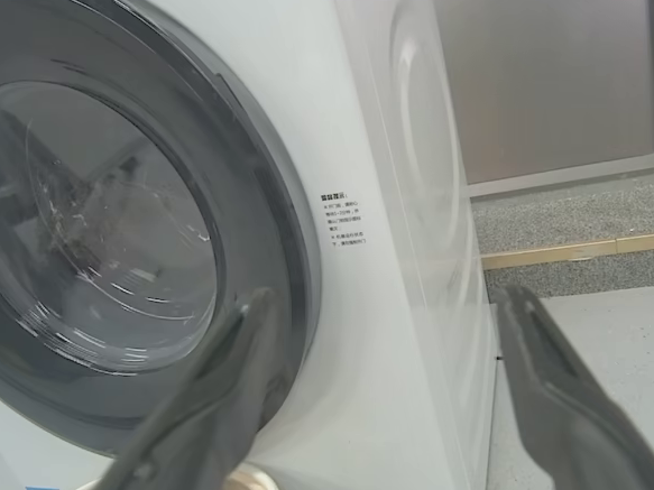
- estimated depth of the spot at (291, 96) (centimetres): 43.7
- sensor-to-spot at (43, 408) distance (centimetres): 64.2
- the spot at (639, 158) vs the spot at (180, 178) nearer: spot at (180, 178)
- sensor-to-spot at (462, 352) distance (centimetres): 68.6
